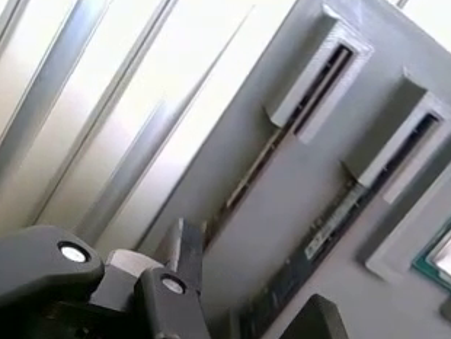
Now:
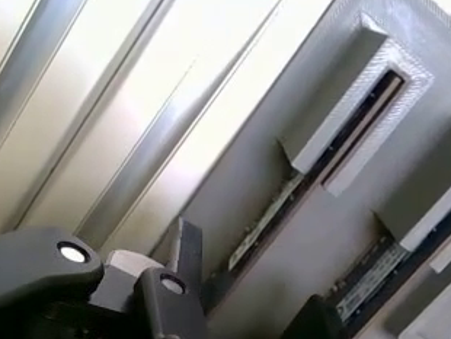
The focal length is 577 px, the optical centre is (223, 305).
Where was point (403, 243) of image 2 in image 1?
[361, 180]
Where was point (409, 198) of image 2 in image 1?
[366, 147]
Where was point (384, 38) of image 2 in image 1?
[335, 21]
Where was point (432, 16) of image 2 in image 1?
[377, 4]
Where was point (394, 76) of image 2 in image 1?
[344, 49]
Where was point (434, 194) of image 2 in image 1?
[383, 141]
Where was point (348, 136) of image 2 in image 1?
[311, 95]
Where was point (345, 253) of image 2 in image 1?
[320, 197]
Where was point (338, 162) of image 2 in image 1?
[305, 116]
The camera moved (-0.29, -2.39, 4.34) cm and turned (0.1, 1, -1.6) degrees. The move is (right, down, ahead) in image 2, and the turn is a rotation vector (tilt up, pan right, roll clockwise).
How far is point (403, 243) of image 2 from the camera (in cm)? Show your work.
Match in image 1: (361, 180)
Lens distortion: small
Without the rotation = (361, 180) rotated by (-0.1, -1, 1.6) degrees = (354, 185)
Parallax in y = 185 − 243 = -58 px
Pixels from centre = 185 − 305 = -120 px
Depth = (focal length × move down − pixels from centre × move ahead) / parallax = (577 × (-2.39) − (-120) × 4.34) / (-58) = (-1379.03 − (-520.8)) / (-58) = -858.23 / (-58) = 14.8 cm
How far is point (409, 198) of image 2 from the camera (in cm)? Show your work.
Match in image 1: (366, 147)
Lens distortion: small
Without the rotation = (366, 147) rotated by (-0.1, -1, 1.6) degrees = (360, 153)
Parallax in x = 360 − 409 = -49 px
Pixels from centre = 360 − 223 = 137 px
Depth = (focal length × move right − pixels from centre × move ahead) / parallax = (577 × (-0.29) − 137 × 4.34) / (-49) = (-167.33 − 594.58) / (-49) = -761.91 / (-49) = 15.5 cm
